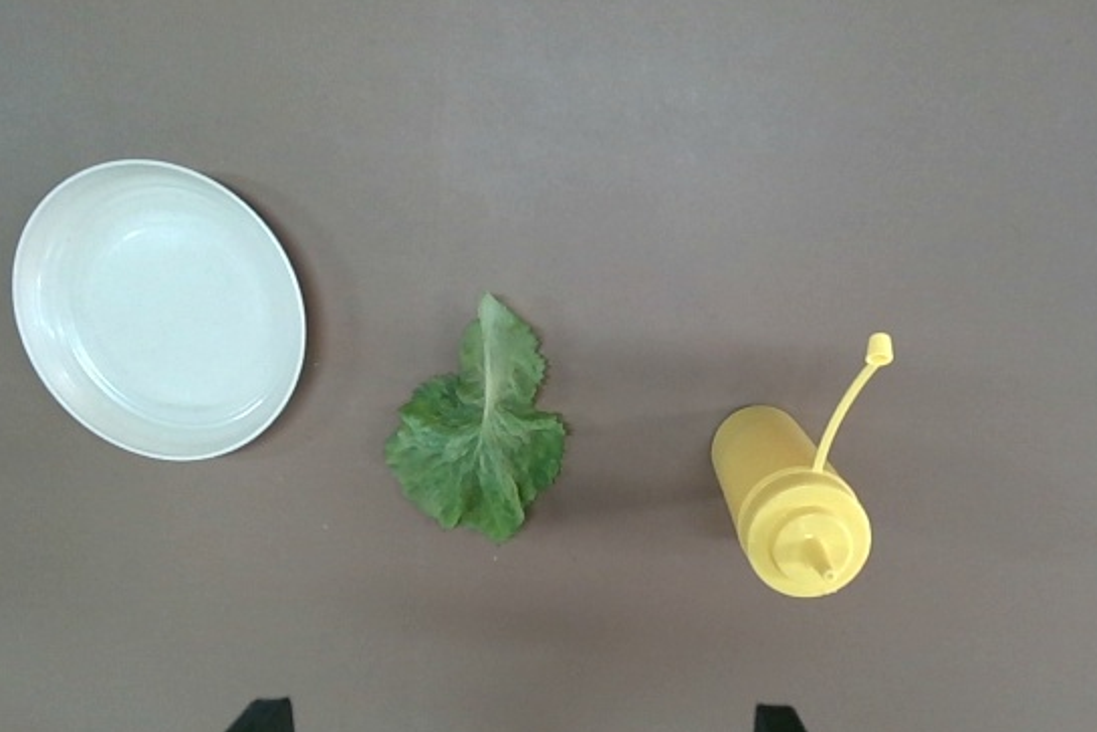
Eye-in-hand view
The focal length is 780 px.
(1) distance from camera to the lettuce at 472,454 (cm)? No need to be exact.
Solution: 53 cm, roughly.
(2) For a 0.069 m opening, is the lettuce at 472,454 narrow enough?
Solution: Nope.
